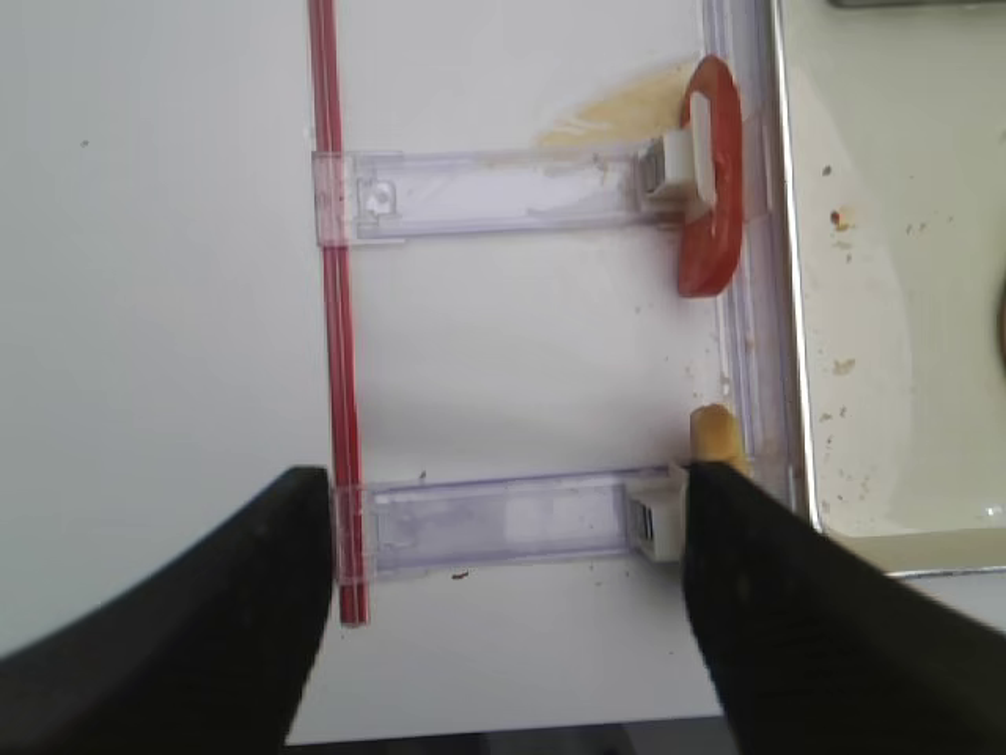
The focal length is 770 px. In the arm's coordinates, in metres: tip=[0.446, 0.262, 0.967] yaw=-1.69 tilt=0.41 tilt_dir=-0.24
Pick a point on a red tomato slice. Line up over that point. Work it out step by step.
Red tomato slice: pixel (711, 239)
Spot straight below the gripper: (476, 425)
Offset right in the image ≈ 0.084 m
Offset up in the image ≈ 0.071 m
Image right, in the arm's axes = (cos(yaw), sin(yaw)) = (cos(-1.69), sin(-1.69)) = (-0.119, -0.993)
Image up, in the arm's axes = (-sin(yaw), cos(yaw)) = (0.993, -0.119)
Move = offset right × image right + offset up × image up = 0.084 × (-0.119, -0.993) + 0.071 × (0.993, -0.119) = (0.061, -0.092) m
New position = tip + move = (0.446, 0.262) + (0.061, -0.092) = (0.507, 0.170) m
Length of the move = √(0.061² + (-0.092)²) = 0.110 m
Lined up before the move (within 0.02 m)? 0.110 ≥ 0.02, so no
